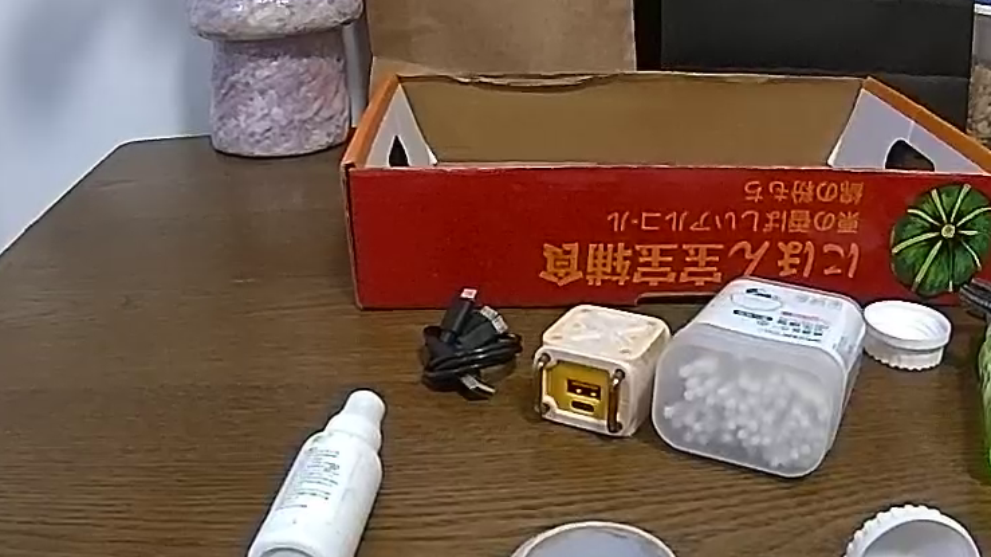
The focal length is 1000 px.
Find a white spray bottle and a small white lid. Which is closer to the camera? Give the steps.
White spray bottle: at (318, 502), depth ≈ 29.2 cm
Small white lid: at (908, 334), depth ≈ 39.8 cm
Compare the depths: 29.2 < 39.8
Closer: white spray bottle
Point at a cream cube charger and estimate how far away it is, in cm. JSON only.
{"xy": [593, 375], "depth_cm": 36.3}
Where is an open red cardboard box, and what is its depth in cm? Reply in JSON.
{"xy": [684, 247], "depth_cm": 45.3}
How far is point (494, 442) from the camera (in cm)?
37.1
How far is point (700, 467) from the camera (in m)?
0.346
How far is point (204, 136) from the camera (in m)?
0.824
